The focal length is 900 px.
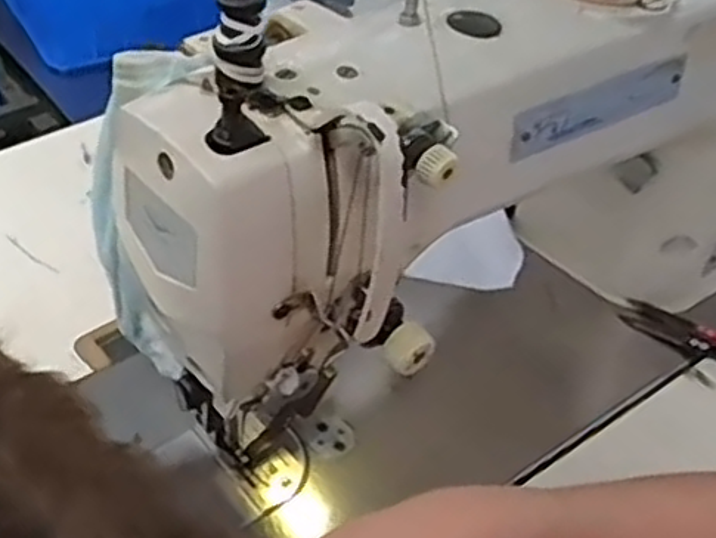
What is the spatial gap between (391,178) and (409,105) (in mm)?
55

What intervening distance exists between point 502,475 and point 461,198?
1.113 ft

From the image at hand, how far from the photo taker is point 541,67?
387mm

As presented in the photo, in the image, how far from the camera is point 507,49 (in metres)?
0.385

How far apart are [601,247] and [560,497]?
293 millimetres

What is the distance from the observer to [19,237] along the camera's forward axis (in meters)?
0.571

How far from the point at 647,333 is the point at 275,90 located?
34.0 centimetres

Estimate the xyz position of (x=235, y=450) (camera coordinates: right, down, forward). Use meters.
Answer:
(-0.065, 0.094, 0.469)

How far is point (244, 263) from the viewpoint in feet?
1.057

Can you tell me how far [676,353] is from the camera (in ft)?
1.927

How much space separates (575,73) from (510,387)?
0.294m

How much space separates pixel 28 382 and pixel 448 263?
32.0 centimetres

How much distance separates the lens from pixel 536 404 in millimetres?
645

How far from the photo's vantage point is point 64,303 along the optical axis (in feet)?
1.813

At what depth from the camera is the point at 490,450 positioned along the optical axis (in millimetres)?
670

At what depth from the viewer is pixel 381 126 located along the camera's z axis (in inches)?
11.44

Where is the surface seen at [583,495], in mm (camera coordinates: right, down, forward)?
(75, 80, 351)

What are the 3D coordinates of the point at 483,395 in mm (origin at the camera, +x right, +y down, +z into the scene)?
(79, 85, 656)
